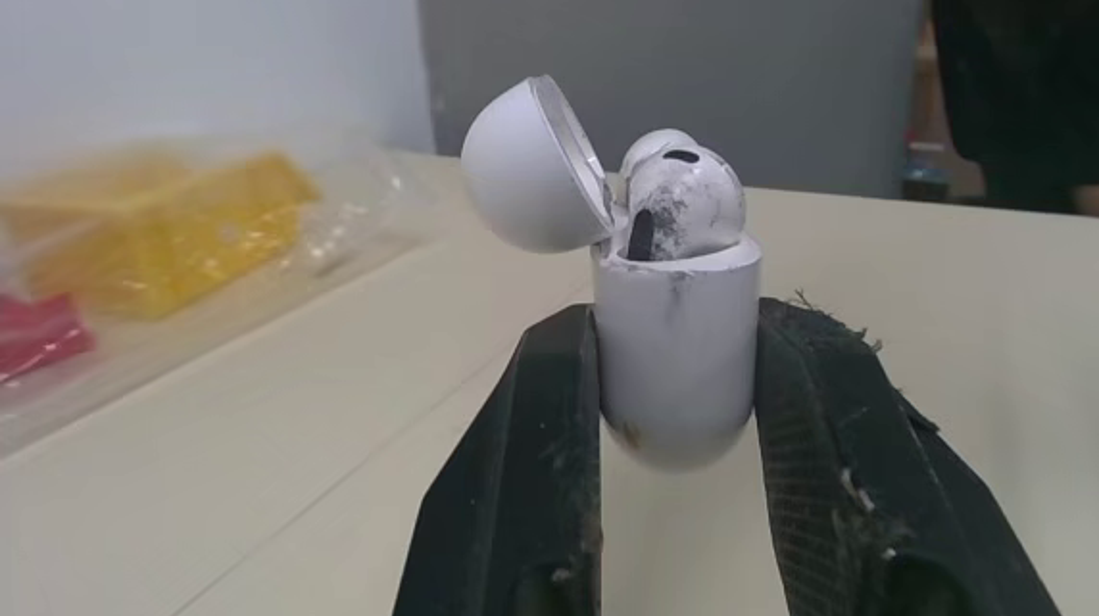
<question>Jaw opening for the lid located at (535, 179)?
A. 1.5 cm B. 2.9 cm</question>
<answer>A.</answer>
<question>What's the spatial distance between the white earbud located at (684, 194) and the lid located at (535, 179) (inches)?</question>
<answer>0.7 in.</answer>
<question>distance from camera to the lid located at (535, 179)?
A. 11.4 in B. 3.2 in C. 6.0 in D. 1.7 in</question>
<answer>B.</answer>
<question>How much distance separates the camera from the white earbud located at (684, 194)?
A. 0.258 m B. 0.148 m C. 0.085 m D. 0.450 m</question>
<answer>C.</answer>
